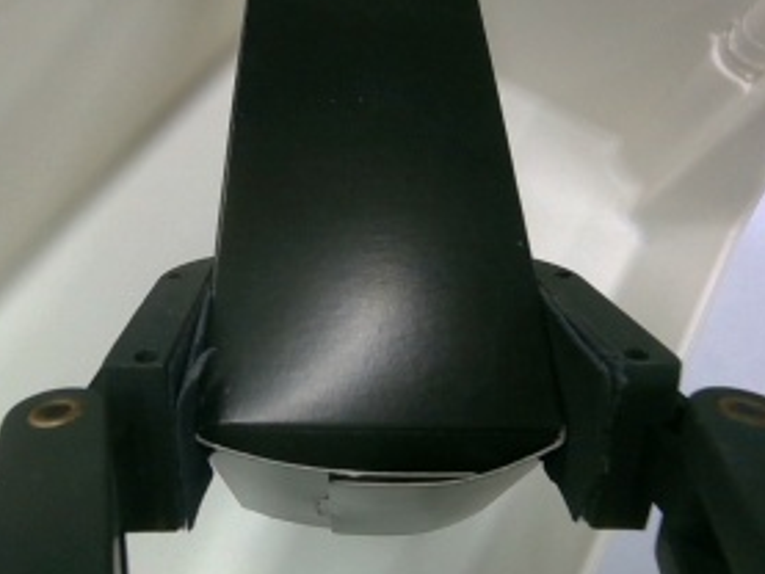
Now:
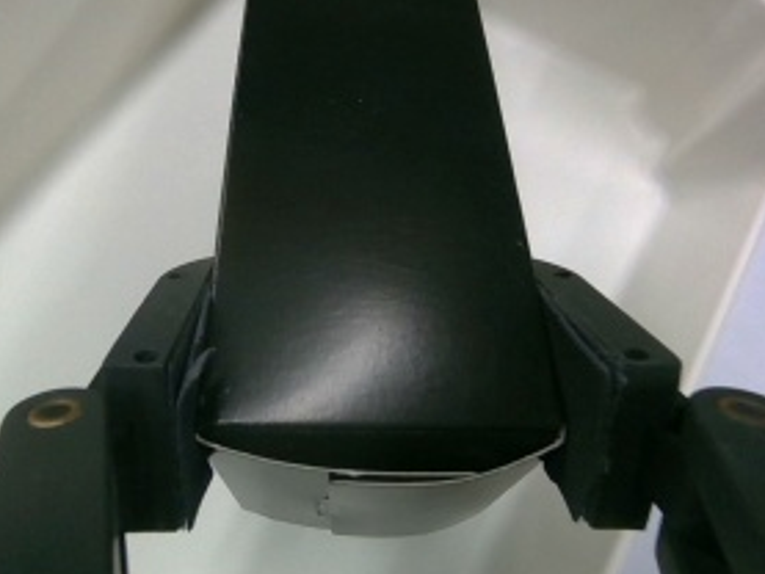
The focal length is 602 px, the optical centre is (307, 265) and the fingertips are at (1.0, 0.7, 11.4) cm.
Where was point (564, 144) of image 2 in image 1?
[550, 187]
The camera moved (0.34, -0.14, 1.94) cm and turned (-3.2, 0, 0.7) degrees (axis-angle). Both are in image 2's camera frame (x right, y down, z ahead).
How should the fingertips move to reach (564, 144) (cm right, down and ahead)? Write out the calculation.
Same point in image 1: (550, 187)
Lens distortion: small
With the camera's turn undone = (550, 187) rotated by (3.2, 0, -0.7) degrees = (551, 150)
Disparity in x = 551 - 564 = -13 px
Pixels from centre = 551 - 307 = 244 px
Depth = (focal length · move right - pixels from centre · move ahead) / disparity = (602 · 0.34 - 244 · 1.94) / (-13) = (204.68 - 473.36) / (-13) = -268.68 / (-13) = 20.7 cm
Right of the camera = (x - centre x) · depth / focal length = (564 - 307) · 20.7 / 602 = 8.8 cm
Down from the camera = (y - centre y) · depth / focal length = (144 - 265) · 20.7 / 602 = -4.2 cm
From the fingertips = (right, down, depth) - fingertips = (8.8, -4.2, 20.7) - (1.0, 0.7, 11.4) = (7.8, -4.9, 9.3) cm
Between the fingers? no
